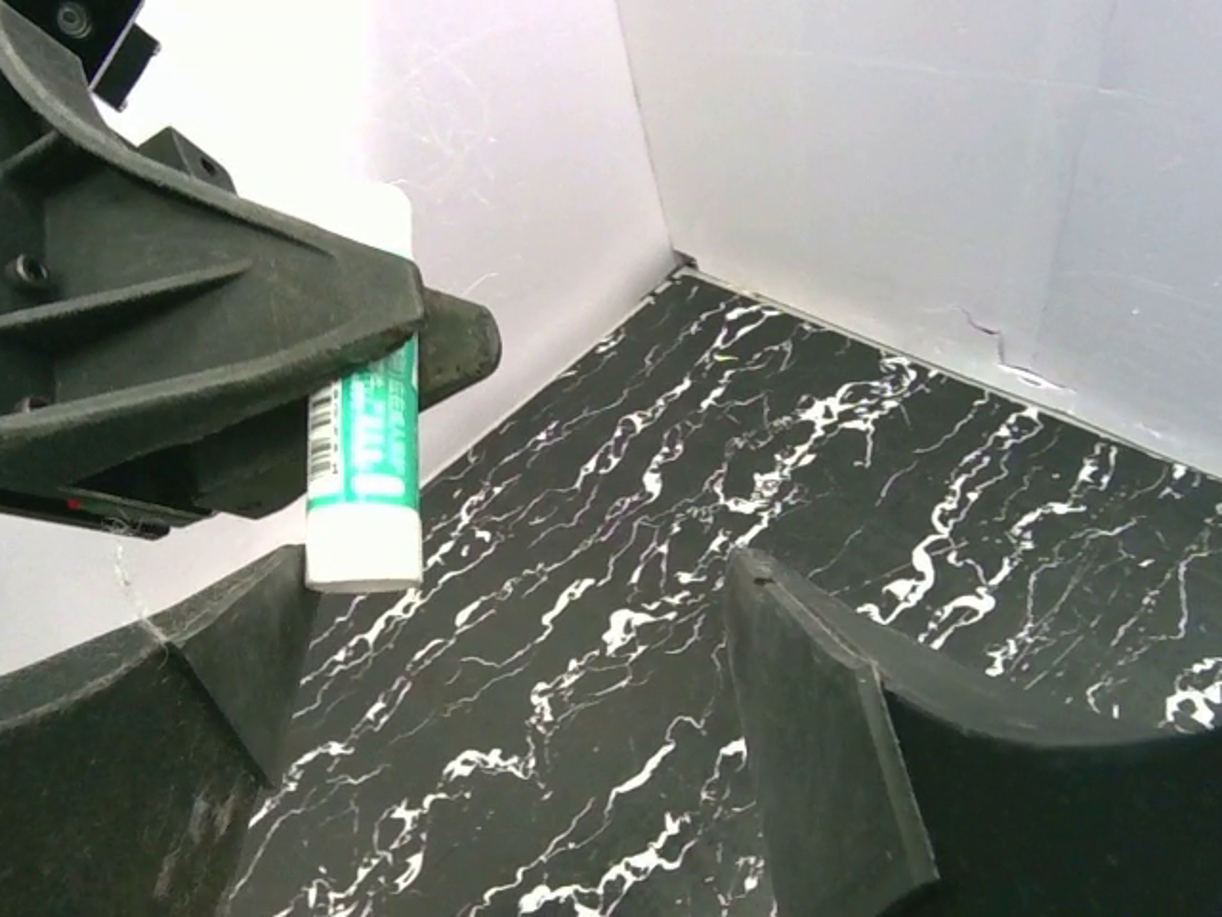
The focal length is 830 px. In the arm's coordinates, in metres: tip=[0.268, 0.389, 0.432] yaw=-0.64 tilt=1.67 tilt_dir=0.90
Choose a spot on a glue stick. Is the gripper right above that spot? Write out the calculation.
Glue stick: at (363, 524)
Going straight down, the gripper lands: below the image
Gap right in the image ~ -0.019 m
Gap up in the image ~ -0.005 m (as if seen from straight overhead; perspective puts the point's pixel above the landing spot)
Image right, in the arm's axes = (cos(yaw), sin(yaw)) = (cos(-0.64), sin(-0.64)) = (0.802, -0.597)
Image up, in the arm's axes = (-sin(yaw), cos(yaw)) = (0.597, 0.802)
Move = gap right * image right + gap up * image up = -0.019 * (0.802, -0.597) + (-0.005) * (0.597, 0.802) = (-0.018, 0.007) m
Goal = tip + move = (0.268, 0.389) + (-0.018, 0.007) = (0.250, 0.396) m
Distance to move = sqrt((-0.018)**2 + 0.007**2) = 0.019 m
Lined up (within 0.02 m)? 0.019 < 0.02, so yes
